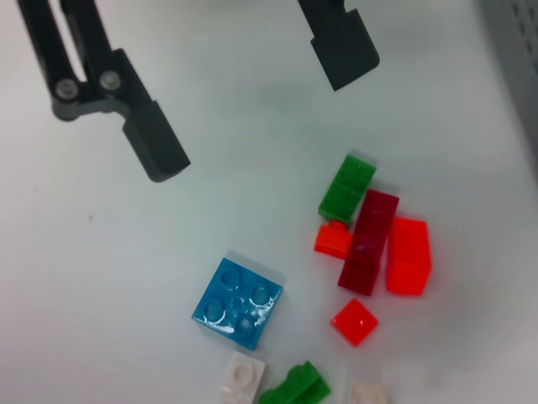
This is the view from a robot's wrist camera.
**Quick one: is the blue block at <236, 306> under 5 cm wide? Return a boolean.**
True

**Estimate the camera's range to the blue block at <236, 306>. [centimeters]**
23.0 cm.

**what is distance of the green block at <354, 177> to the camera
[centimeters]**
24.7 cm.

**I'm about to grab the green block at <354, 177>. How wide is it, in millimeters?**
16 mm.

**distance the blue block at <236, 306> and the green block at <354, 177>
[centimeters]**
8.3 cm.

